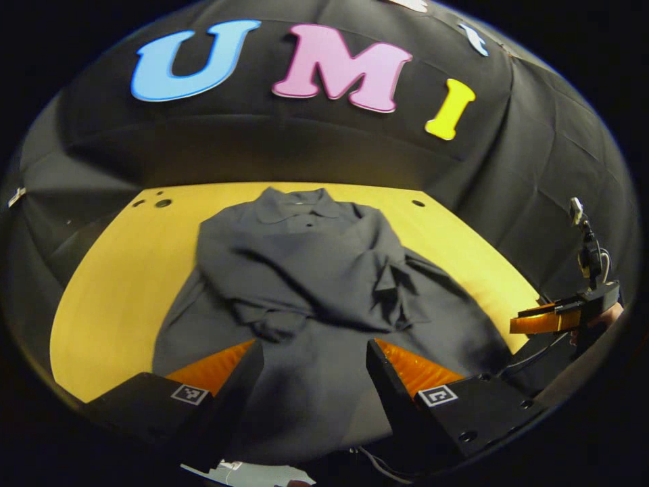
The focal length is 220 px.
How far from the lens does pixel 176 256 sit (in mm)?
340

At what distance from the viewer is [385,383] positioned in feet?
0.279

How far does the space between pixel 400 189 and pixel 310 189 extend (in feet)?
1.279

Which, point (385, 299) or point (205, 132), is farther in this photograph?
point (205, 132)

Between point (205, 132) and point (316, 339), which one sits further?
point (205, 132)

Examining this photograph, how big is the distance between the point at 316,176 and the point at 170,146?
1.615 ft

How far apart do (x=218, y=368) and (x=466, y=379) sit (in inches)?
4.75

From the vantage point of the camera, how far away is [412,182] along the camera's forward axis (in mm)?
810

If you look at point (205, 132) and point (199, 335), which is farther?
point (205, 132)

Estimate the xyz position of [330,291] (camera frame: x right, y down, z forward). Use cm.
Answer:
(0.7, 6.7, 25.8)

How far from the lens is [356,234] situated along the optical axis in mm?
483

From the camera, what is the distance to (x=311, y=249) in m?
0.319

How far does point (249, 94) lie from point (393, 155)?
51.6cm

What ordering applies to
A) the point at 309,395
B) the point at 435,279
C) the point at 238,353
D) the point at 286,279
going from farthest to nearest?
the point at 435,279
the point at 286,279
the point at 309,395
the point at 238,353

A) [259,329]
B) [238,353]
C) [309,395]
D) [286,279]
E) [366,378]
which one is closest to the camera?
[238,353]

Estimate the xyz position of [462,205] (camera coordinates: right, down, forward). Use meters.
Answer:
(0.619, -0.193, 0.815)

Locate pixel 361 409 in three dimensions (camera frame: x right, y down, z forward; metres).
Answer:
(0.043, 0.203, 0.166)

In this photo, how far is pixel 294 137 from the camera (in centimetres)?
55.5

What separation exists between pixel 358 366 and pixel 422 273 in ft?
0.802

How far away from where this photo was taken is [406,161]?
0.708 metres

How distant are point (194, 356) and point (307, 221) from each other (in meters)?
0.385

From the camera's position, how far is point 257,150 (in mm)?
565

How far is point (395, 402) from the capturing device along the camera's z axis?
0.067 meters
